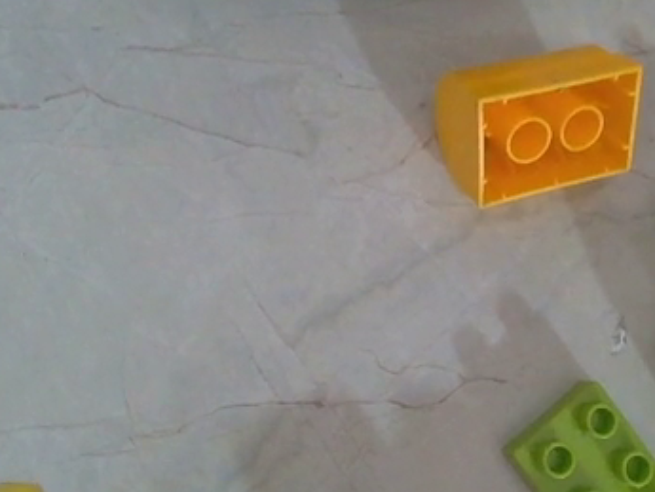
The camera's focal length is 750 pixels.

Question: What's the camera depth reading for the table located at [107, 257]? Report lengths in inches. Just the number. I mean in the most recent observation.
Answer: 7.8

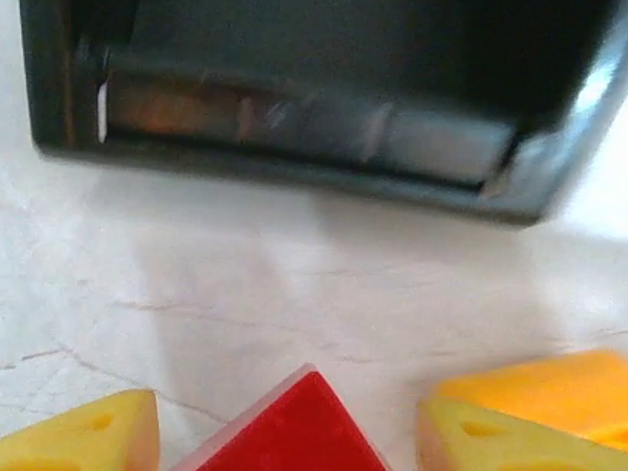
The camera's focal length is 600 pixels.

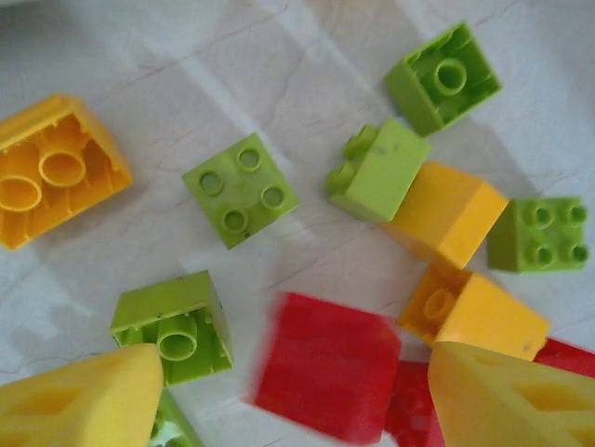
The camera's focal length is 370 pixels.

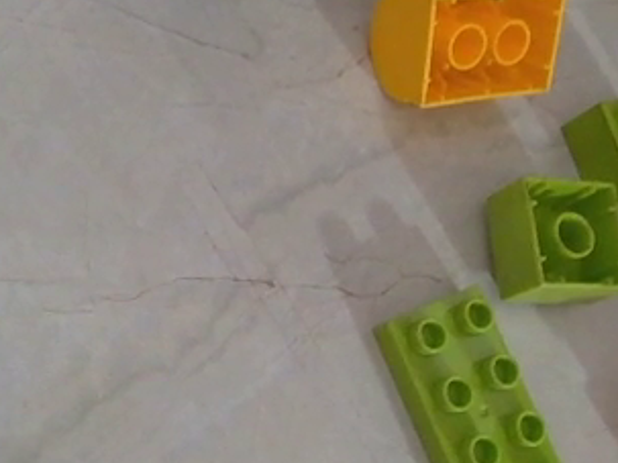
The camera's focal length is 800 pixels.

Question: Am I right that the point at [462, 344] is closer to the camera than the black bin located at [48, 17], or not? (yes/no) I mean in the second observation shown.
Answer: No

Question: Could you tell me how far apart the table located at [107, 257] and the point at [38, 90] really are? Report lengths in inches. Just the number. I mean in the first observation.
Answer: 1.9

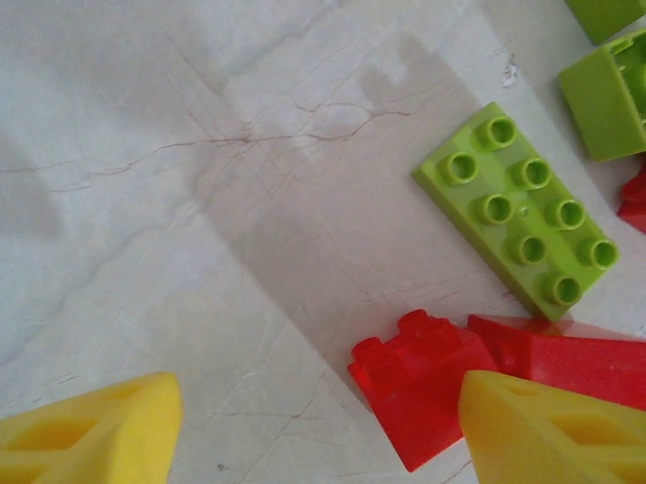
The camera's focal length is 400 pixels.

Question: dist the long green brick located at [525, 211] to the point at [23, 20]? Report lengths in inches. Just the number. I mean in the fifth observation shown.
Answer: 6.2

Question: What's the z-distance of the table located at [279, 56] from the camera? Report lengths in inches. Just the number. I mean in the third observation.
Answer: 6.0

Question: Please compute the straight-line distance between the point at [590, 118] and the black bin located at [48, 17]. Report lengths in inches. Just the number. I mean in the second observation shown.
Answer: 4.4

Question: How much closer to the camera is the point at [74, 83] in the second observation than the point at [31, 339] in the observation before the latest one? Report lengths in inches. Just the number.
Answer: 2.6

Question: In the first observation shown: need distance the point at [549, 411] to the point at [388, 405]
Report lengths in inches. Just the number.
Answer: 1.8

